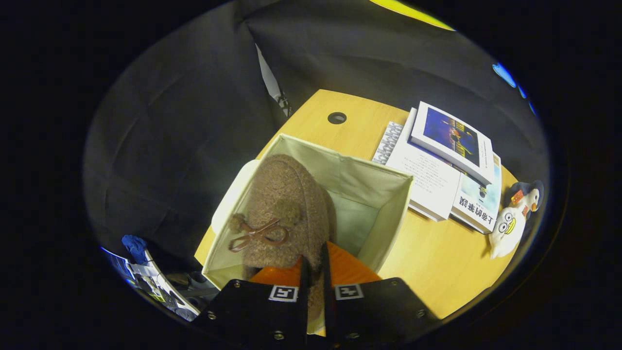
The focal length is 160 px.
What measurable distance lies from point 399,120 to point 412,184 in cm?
37.7

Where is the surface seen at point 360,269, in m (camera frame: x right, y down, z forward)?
(0.031, 0.068, 0.090)

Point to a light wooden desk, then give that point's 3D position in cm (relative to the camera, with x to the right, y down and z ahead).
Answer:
(437, 262), at (27.4, 21.1, 23.4)

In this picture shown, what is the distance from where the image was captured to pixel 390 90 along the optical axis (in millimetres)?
417

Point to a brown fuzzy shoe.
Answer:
(284,204)

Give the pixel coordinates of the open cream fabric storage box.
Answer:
(384, 213)

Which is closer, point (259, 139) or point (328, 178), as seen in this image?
point (328, 178)

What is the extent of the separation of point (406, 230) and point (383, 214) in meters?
0.109

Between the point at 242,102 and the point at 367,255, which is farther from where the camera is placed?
the point at 242,102

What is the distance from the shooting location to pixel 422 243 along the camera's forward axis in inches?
10.49

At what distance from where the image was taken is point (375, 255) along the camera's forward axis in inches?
6.43

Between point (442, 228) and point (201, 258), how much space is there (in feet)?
2.115

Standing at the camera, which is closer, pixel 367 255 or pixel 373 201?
pixel 367 255

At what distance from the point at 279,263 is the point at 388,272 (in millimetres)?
274

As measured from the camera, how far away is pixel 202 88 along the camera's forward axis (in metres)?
0.393

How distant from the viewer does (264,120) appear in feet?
2.468

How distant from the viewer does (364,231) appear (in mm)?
295

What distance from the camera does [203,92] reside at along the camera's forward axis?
40.8cm

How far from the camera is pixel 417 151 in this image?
0.909 ft

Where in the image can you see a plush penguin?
(512, 221)

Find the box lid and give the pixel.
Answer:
(232, 197)

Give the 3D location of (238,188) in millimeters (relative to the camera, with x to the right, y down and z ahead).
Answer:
(-218, 22, 411)
